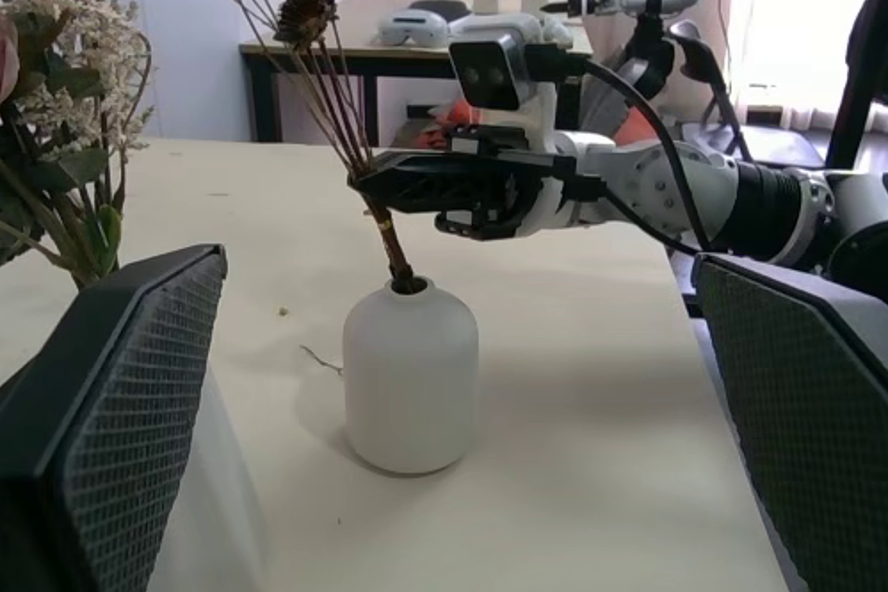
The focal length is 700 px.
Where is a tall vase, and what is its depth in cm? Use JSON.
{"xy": [410, 345], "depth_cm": 34.2}
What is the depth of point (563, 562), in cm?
32.5
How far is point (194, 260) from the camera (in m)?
0.094
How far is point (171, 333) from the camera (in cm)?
8.1
